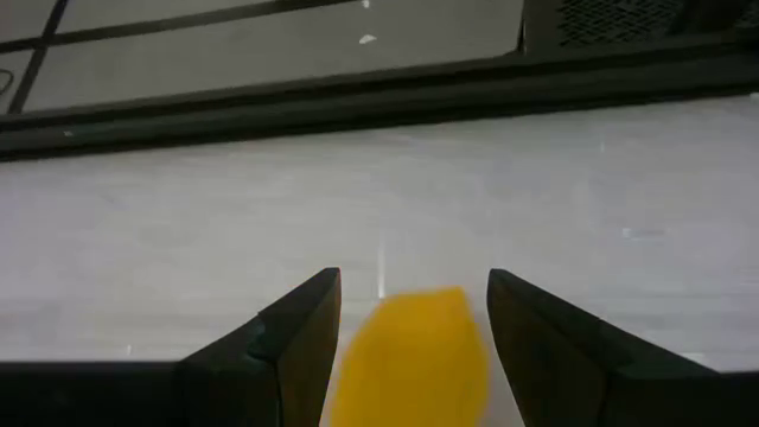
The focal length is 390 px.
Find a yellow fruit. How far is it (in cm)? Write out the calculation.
Position in the image: (412, 383)
Opposite edges: (344, 357), (485, 357)
Apparent size = 485 − 344 = 141 px
Physical size ≈ 5.1 cm
Depth = focal length × physical size / apparent size = 390 × 5.1 / 141 = 14.1 cm
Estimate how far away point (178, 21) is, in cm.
100.1
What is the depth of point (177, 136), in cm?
19.4
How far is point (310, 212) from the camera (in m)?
0.175
